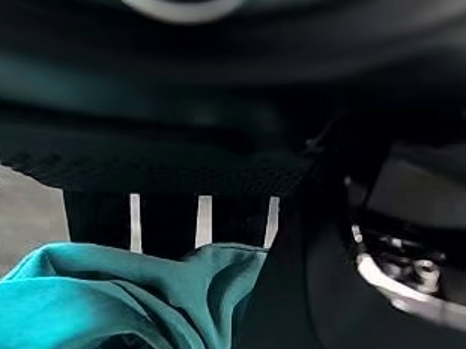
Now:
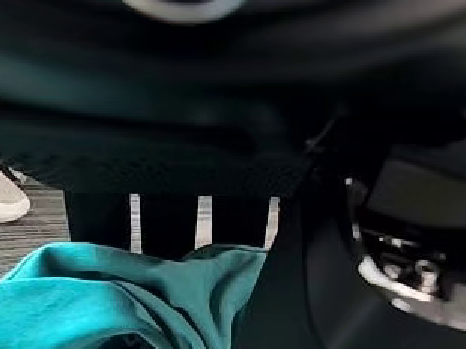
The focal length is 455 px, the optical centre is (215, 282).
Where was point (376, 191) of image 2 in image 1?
on the gripper
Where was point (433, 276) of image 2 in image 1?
on the gripper
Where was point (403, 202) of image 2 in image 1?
on the gripper
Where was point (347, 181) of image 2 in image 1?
on the gripper
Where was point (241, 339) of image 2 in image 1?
on the gripper
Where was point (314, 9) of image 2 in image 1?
on the gripper
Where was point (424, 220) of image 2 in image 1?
on the gripper
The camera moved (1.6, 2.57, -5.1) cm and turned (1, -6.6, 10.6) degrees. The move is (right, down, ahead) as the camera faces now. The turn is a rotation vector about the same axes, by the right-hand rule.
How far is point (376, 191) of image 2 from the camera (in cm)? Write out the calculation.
Same point in image 1: it moves with the camera, so can't triangulate
Depth by eye ≈ 6.3 cm
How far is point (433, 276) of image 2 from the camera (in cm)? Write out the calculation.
Same point in image 1: it moves with the camera, so can't triangulate
Depth by eye ≈ 6.2 cm
